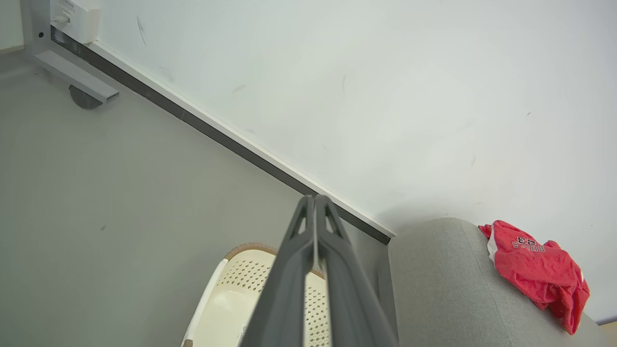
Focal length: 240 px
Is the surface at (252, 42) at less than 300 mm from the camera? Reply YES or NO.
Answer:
NO
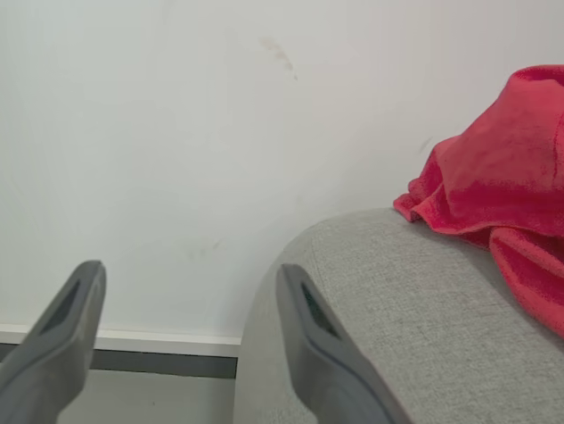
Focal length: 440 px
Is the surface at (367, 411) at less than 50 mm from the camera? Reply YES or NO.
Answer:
NO
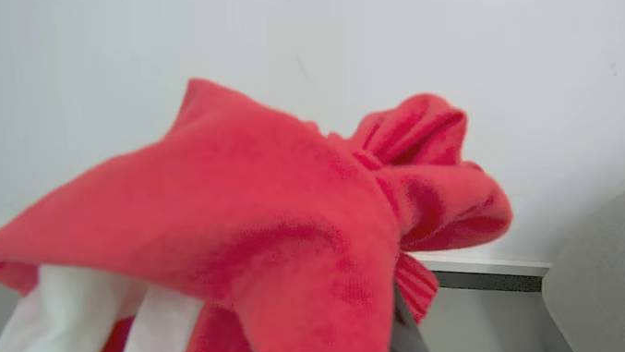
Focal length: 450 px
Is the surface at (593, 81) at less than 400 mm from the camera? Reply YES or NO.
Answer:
NO
